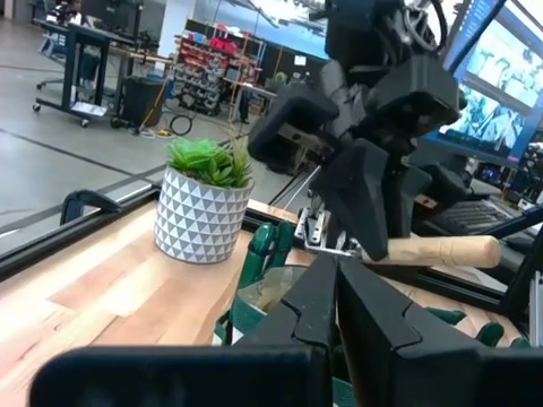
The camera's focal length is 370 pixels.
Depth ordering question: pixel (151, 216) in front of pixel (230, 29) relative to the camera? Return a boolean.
True

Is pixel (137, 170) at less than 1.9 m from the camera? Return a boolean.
False

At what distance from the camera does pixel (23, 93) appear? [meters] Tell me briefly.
The camera's distance to pixel (23, 93) comes out to 4.24 m.

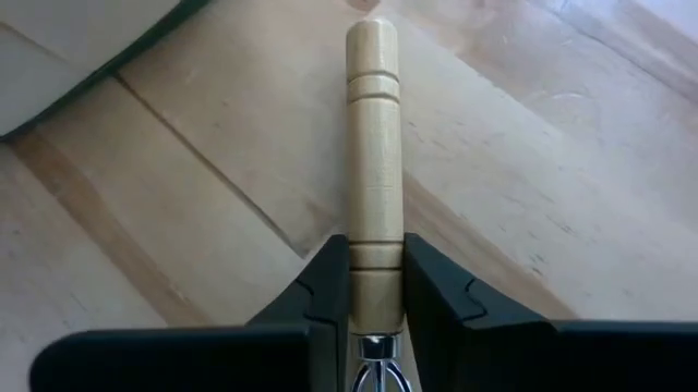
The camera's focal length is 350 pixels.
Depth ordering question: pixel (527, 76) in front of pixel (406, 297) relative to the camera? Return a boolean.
False

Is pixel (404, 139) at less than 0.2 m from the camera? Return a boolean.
True

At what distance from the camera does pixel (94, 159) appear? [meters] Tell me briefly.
The camera's distance to pixel (94, 159) comes out to 0.12 m.

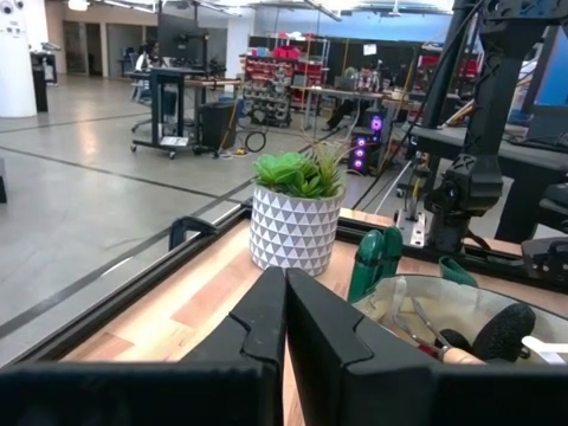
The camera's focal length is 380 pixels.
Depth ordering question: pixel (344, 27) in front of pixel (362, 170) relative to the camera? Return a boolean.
False

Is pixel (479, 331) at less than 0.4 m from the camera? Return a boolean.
True

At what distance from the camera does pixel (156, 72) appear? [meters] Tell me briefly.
The camera's distance to pixel (156, 72) comes out to 3.71 m.

